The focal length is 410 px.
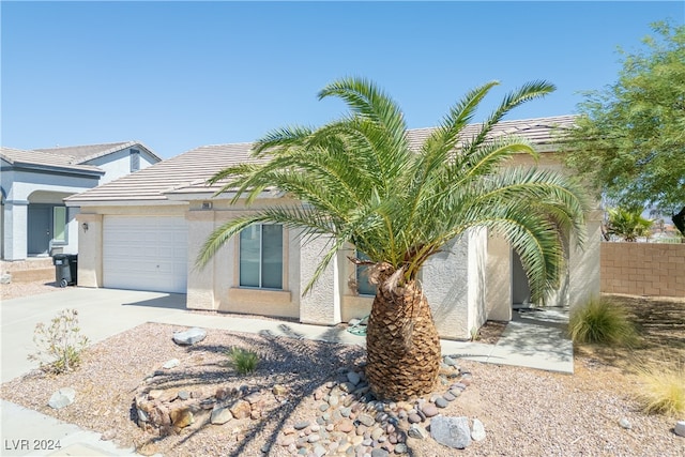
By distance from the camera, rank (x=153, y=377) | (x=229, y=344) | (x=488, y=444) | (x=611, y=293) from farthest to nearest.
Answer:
(x=611, y=293) → (x=229, y=344) → (x=153, y=377) → (x=488, y=444)

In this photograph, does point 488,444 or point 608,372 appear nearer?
point 488,444

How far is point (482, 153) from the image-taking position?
6422mm

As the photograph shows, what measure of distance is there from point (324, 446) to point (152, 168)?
1748 cm

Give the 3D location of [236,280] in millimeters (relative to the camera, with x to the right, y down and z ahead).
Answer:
(-3252, 1601, 12438)

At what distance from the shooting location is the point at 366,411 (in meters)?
6.41

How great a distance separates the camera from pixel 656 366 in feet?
24.5

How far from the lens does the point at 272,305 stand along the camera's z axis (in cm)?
1195

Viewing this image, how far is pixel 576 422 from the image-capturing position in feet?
18.7

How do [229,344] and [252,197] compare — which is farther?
[229,344]

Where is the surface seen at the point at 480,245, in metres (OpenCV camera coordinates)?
(3.58, 0.45, 10.60)

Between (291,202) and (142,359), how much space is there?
5.33 meters

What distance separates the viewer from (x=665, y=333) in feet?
32.1

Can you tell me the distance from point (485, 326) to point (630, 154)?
516cm

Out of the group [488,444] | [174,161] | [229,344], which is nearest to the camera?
[488,444]

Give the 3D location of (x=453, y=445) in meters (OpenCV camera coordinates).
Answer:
(1.49, 2.91, 5.46)

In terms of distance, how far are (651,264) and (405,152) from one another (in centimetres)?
1388

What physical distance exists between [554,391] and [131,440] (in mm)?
6761

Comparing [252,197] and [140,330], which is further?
[140,330]

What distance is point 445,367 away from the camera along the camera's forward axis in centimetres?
736

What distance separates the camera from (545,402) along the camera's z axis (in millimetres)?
6215

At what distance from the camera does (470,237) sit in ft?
31.5

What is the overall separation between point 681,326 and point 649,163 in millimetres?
4844
